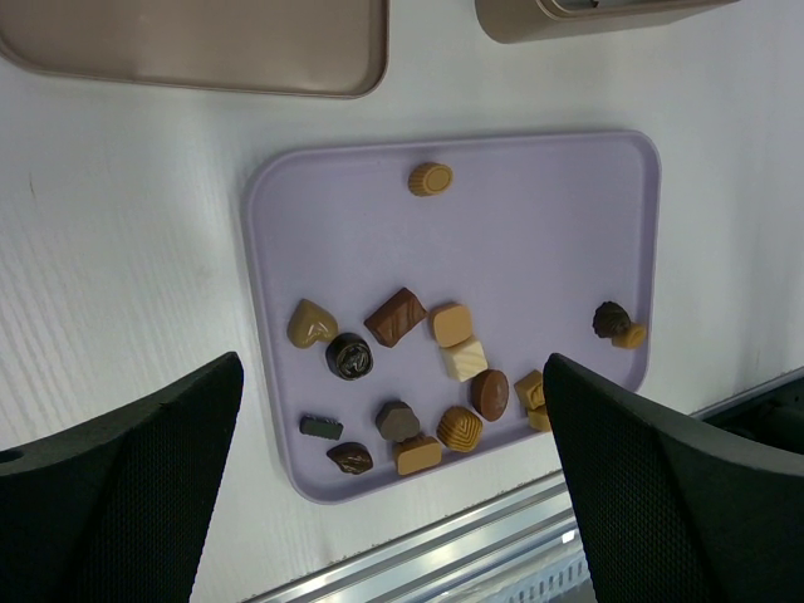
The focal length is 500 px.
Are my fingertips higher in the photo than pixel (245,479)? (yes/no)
yes
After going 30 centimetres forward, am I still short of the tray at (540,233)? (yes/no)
no
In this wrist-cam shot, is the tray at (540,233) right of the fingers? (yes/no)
yes
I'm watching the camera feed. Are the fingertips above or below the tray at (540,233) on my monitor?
below
